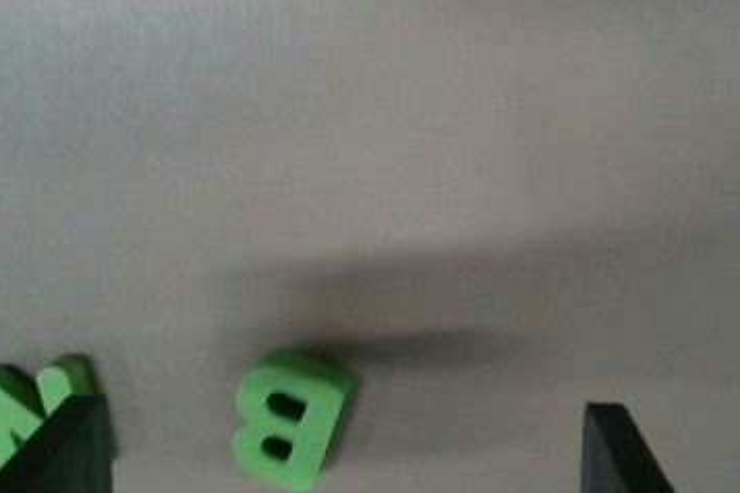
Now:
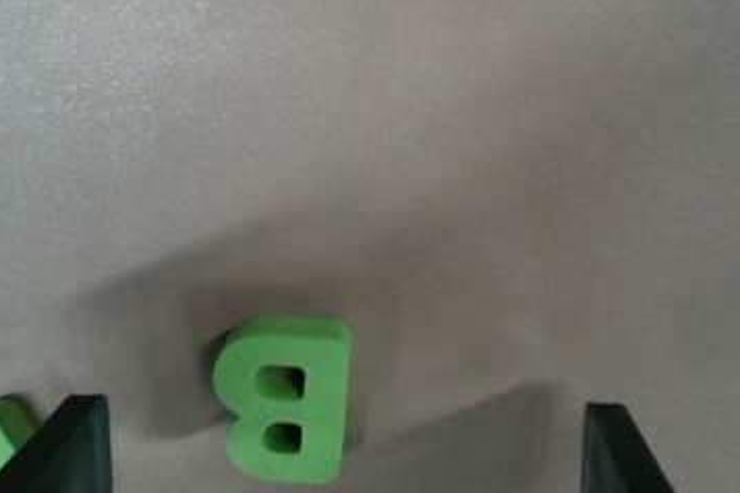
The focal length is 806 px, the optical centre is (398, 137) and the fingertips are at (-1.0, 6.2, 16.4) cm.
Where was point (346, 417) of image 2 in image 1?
[328, 445]
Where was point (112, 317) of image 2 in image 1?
[172, 317]
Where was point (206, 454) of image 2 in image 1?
[215, 443]
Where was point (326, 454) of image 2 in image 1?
[306, 470]
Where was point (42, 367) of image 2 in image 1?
[110, 341]
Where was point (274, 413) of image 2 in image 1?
[275, 428]
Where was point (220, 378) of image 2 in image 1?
[242, 390]
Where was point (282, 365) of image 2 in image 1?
[291, 394]
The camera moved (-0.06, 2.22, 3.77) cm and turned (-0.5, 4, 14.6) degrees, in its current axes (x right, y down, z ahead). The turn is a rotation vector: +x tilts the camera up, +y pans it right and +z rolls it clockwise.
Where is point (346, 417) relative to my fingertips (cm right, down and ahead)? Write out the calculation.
In image 1: (328, 445)
Lens distortion: small
With the camera's turn undone = (328, 445) rotated by (0.5, -4, -14.6) degrees = (351, 453)
Parallax in y = 453 − 417 = 36 px
Pixels from centre = 453 − 137 = 316 px
Depth = (focal length × move down − pixels from centre × move ahead) ÷ parallax = (806 × 2.22 − 316 × 3.77) ÷ 36 = (1789.32 − 1191.32) ÷ 36 = 598 ÷ 36 = 16.6 cm
Right of the camera = (x − centre x) × depth ÷ focal length = (346 − 398) × 16.6 ÷ 806 = -1.1 cm
Down from the camera = (y − centre y) × depth ÷ focal length = (417 − 137) × 16.6 ÷ 806 = 5.8 cm
Offset = (right, down, depth) − fingertips = (-1.1, 5.8, 16.6) − (-1.0, 6.2, 16.4) = (-0.1, -0.4, 0.2) cm
Between the fingers? yes
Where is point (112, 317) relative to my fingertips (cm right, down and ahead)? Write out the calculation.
In image 1: (172, 317)
Lens distortion: small
With the camera's turn undone = (172, 317) rotated by (0.5, -4, -14.6) degrees = (165, 372)
Parallax in y = 372 − 317 = 55 px
Pixels from centre = 372 − 137 = 235 px
Depth = (focal length × move down − pixels from centre × move ahead) ÷ parallax = (806 × 2.22 − 235 × 3.77) ÷ 55 = (1789.32 − 885.95) ÷ 55 = 903.37 ÷ 55 = 16.4 cm
Right of the camera = (x − centre x) × depth ÷ focal length = (112 − 398) × 16.4 ÷ 806 = -5.8 cm
Down from the camera = (y − centre y) × depth ÷ focal length = (317 − 137) × 16.4 ÷ 806 = 3.7 cm
Offset = (right, down, depth) − fingertips = (-5.8, 3.7, 16.4) − (-1.0, 6.2, 16.4) = (-4.8, -2.5, 0.0) cm
Between the fingers? no
